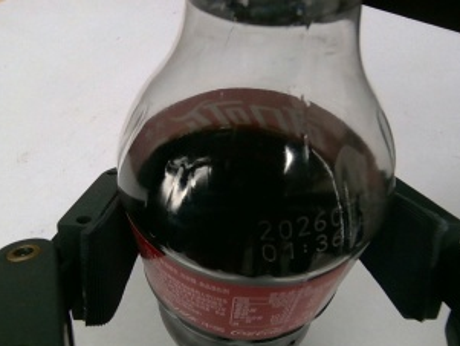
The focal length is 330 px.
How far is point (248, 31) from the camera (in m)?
0.059
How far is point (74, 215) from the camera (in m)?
0.079
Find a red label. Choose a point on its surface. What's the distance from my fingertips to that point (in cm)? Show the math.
Where the fingertips would meet: at (248, 206), depth ≈ 11.4 cm
Red label: at (240, 311), depth ≈ 7.5 cm
Forward = object depth − fingertip depth = 7.5 − 11.4 = -3.9 cm
Right of the fingertips ≈ -0.5 cm
Down from the fingertips ≈ 2.2 cm
Total distance = √(forward² + right² + down²) = √((-3.9)² + (-0.5)² + 2.2²) = 4.5 cm
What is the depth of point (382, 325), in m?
0.174
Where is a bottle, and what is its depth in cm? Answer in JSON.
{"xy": [257, 164], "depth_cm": 6.7}
